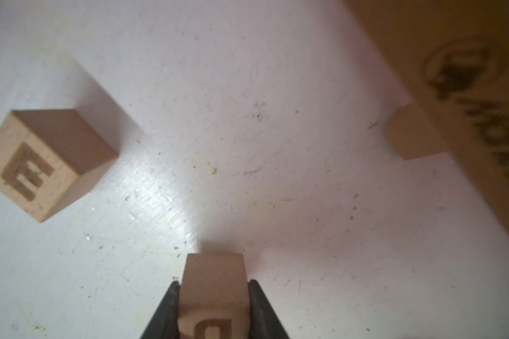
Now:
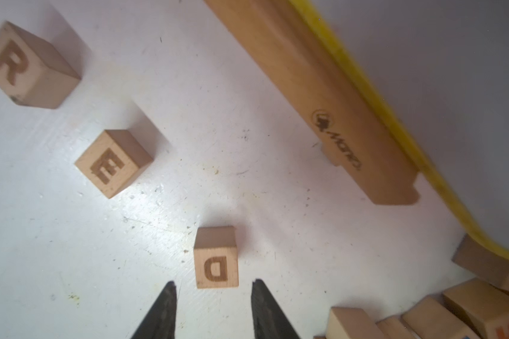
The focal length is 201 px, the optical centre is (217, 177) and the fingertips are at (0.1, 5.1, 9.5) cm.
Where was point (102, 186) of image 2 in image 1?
[26, 204]
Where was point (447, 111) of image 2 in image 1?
out of view
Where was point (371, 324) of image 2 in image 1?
out of view
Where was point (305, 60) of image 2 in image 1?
out of view
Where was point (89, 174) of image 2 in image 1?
[1, 185]
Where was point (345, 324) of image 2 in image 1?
out of view
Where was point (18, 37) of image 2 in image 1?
out of view
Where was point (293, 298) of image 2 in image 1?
[322, 336]
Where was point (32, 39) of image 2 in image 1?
out of view
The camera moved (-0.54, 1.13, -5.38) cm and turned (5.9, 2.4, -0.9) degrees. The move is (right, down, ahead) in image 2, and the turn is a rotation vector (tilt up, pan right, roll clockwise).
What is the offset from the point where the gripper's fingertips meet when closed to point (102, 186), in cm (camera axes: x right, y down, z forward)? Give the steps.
Match in image 1: (26, 204)
Lens distortion: small
With the camera's turn undone = (26, 204) rotated by (-5.9, -2.4, 0.9) degrees = (5, 224)
Disparity in x = 5 - 102 = -97 px
Pixels from centre = 5 - 217 = -212 px
Depth = (focal length · move right - pixels from centre · move ahead) / disparity = (201 · (-0.54) - (-212) · (-5.38)) / (-97) = (-108.54 - 1140.56) / (-97) = -1249.1 / (-97) = 12.9 cm
Right of the camera = (x - centre x) · depth / focal length = (102 - 217) · 12.9 / 201 = -7.4 cm
Down from the camera = (y - centre y) · depth / focal length = (186 - 177) · 12.9 / 201 = 0.6 cm
Offset = (right, down, depth) - fingertips = (-7.4, 0.6, 12.9) - (0.1, 5.1, 9.5) = (-7.5, -4.5, 3.4) cm
Between the fingers? no
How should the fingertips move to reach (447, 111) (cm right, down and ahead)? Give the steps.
Match in image 1: out of view, so can't triangulate
Estimated depth ≈ 14.2 cm
Right of the camera ≈ 16.4 cm
Down from the camera ≈ -4.4 cm
Offset = (right, down, depth) - fingertips = (16.4, -4.4, 14.2) - (0.1, 5.1, 9.5) = (16.3, -9.5, 4.7) cm
Between the fingers? no
